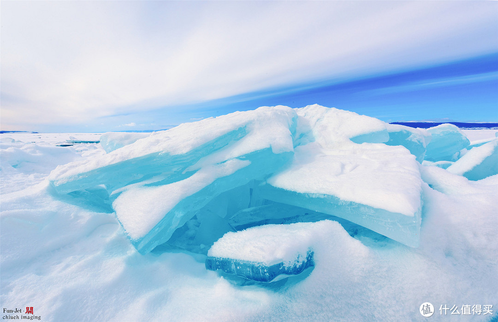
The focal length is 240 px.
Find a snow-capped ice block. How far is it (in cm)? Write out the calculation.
Pixel: (185, 170)
Edges: (60, 192), (294, 126)
Span in the image = sqrt((294 - 60)**2 + (192 - 126)**2) = 243 px
Real span ~ 168.4 cm
Distance = focal length * real span / span in the image = 240 * 168.4 / 243 = 166.3 cm
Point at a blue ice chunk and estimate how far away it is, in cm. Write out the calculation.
Pixel: (142, 167)
Edges: (56, 190), (245, 132)
Span in the image = sqrt((245 - 56)**2 + (190 - 132)**2) = 198 px
Real span ~ 136.3 cm
Distance = focal length * real span / span in the image = 240 * 136.3 / 198 = 165.2 cm
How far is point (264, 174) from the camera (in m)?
1.80
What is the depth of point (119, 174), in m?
1.67
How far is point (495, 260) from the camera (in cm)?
124.2
